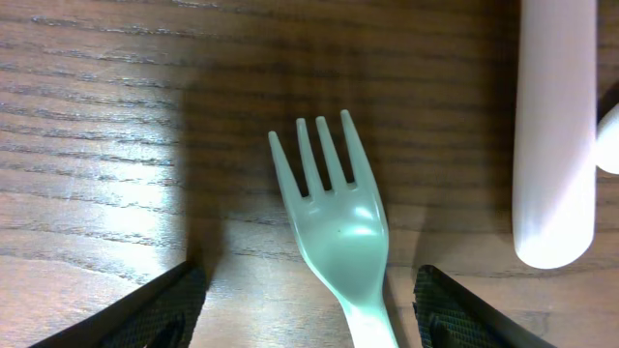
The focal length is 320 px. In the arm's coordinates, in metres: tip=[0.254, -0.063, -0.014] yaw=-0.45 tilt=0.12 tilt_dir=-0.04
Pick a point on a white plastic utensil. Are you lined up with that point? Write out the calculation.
White plastic utensil: pixel (553, 208)
Spot straight below the gripper: (304, 277)
Error right in the picture ≈ 0.068 m
Error up in the picture ≈ 0.026 m
Picture right, in the arm's axes = (cos(yaw), sin(yaw)) = (cos(-0.45), sin(-0.45)) = (0.900, -0.435)
Picture up, in the arm's axes = (-sin(yaw), cos(yaw)) = (0.435, 0.900)
Move = error right × picture right + error up × picture up = 0.068 × (0.900, -0.435) + 0.026 × (0.435, 0.900) = (0.073, -0.006) m
Goal = tip + move = (0.254, -0.063) + (0.073, -0.006) = (0.327, -0.069) m
Length of the move = √(0.073² + (-0.006)²) = 0.073 m
Lined up (within 0.02 m)? 0.073 ≥ 0.02, so no
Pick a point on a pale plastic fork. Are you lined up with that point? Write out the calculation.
Pale plastic fork: pixel (336, 217)
Spot straight below the gripper: (304, 277)
Error right in the picture ≈ 0.008 m
Error up in the picture ≈ 0.026 m
Picture right, in the arm's axes = (cos(yaw), sin(yaw)) = (cos(-0.45), sin(-0.45)) = (0.900, -0.435)
Picture up, in the arm's axes = (-sin(yaw), cos(yaw)) = (0.435, 0.900)
Move = error right × picture right + error up × picture up = 0.008 × (0.900, -0.435) + 0.026 × (0.435, 0.900) = (0.019, 0.020) m
Goal = tip + move = (0.254, -0.063) + (0.019, 0.020) = (0.273, -0.043) m
Length of the move = √(0.019² + 0.020²) = 0.028 m
Lined up (within 0.02 m)? 0.028 ≥ 0.02, so no
